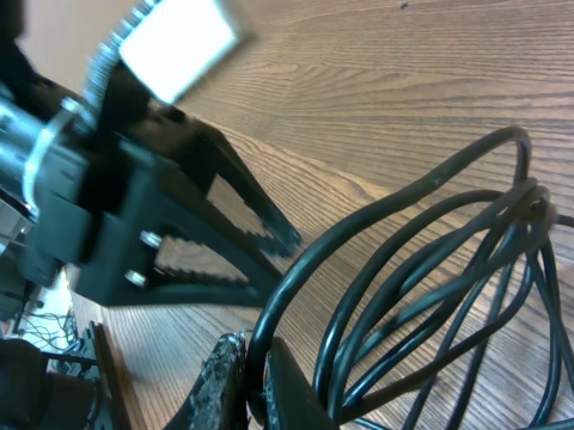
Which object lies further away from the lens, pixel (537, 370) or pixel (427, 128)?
I'd go with pixel (427, 128).
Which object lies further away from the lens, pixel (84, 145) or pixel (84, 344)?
Pixel (84, 344) is more distant.
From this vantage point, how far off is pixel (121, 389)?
I'd estimate 47.0 centimetres.
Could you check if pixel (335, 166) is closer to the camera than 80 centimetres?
yes
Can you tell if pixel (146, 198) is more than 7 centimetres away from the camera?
yes
